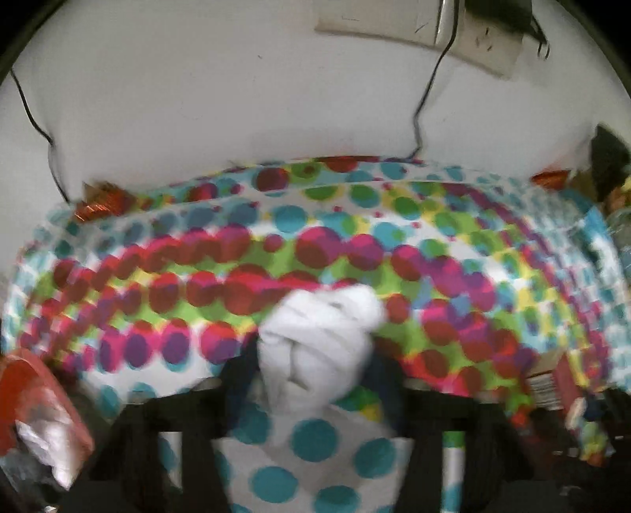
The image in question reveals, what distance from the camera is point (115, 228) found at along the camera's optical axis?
0.541 ft

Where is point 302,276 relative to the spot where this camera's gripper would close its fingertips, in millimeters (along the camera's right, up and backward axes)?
(-5, 32, -12)

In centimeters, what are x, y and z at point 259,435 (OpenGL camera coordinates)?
(-2.7, -8.3, -10.1)

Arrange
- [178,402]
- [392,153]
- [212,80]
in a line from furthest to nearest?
[392,153]
[212,80]
[178,402]

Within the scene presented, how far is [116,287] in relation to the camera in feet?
0.454

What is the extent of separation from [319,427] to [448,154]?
0.247m

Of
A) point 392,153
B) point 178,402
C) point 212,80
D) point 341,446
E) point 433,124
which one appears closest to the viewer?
point 178,402

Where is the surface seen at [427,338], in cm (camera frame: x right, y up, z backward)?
(6.6, -3.8, -12.4)

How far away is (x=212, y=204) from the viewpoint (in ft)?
0.561

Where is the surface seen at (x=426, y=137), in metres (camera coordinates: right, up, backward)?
(0.103, 0.120, -0.174)

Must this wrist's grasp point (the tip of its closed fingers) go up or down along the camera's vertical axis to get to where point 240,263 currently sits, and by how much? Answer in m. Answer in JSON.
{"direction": "up", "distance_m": 0.040}

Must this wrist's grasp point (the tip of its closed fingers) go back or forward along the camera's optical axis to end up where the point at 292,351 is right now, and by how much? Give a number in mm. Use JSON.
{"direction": "back", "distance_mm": 29}

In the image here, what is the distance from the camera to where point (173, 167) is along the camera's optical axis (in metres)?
0.177

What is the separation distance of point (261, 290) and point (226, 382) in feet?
0.221

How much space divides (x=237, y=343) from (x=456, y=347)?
0.414 feet

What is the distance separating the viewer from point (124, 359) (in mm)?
115

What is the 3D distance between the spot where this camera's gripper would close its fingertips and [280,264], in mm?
46

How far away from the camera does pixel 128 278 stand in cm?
14.2

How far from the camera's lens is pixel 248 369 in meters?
0.092

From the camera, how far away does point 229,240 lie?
6.09 inches

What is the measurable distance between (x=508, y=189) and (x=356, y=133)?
0.182m

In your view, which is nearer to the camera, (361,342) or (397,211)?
(361,342)

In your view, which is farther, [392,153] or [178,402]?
[392,153]

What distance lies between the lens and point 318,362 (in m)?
0.099

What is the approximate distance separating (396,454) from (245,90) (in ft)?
0.798

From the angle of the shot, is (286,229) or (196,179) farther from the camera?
(196,179)

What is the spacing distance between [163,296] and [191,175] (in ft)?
0.379
